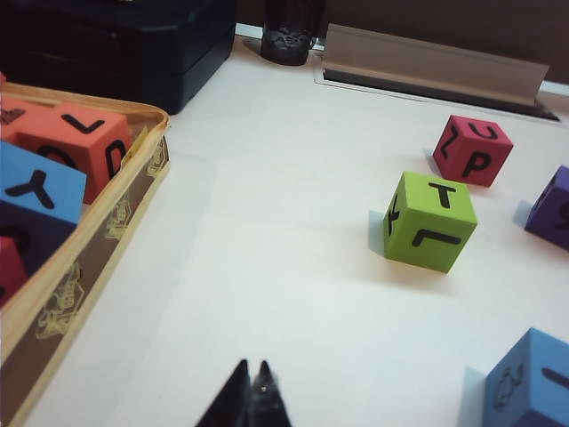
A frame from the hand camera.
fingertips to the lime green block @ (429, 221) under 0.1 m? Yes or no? No.
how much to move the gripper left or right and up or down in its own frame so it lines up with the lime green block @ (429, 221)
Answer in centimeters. 10.4 cm right, then 6.3 cm down.
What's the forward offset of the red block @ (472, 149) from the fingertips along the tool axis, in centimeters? 31.8 cm.
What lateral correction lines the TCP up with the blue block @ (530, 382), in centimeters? 11.9 cm right.
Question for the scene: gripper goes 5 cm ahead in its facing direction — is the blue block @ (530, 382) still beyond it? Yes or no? Yes.
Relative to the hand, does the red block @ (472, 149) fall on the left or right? Right.
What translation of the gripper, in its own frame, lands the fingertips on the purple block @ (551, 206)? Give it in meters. 0.233 m right, then 0.086 m down, then 0.250 m forward.
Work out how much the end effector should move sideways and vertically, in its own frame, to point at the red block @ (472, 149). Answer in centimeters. 18.4 cm right, then 5.9 cm down.
